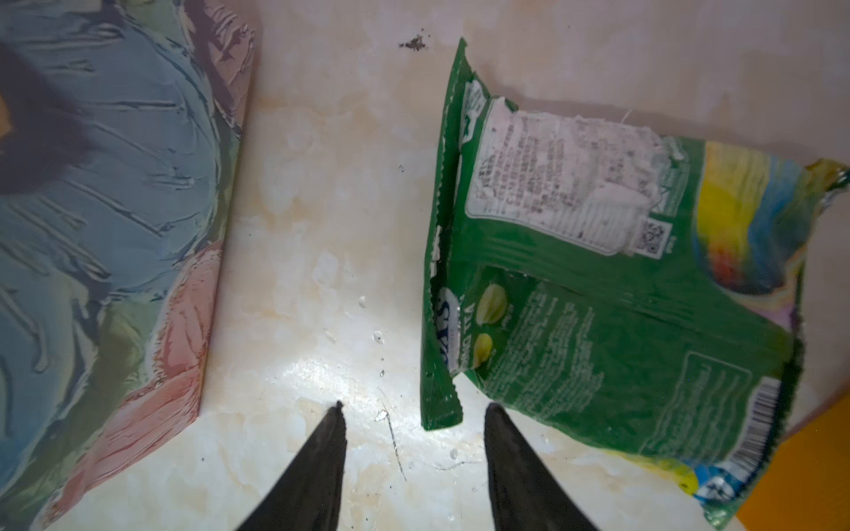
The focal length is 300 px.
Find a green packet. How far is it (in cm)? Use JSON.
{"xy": [615, 255], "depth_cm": 10.1}
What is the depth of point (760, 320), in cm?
9.6
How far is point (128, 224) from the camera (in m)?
0.108
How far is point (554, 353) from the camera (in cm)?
10.5
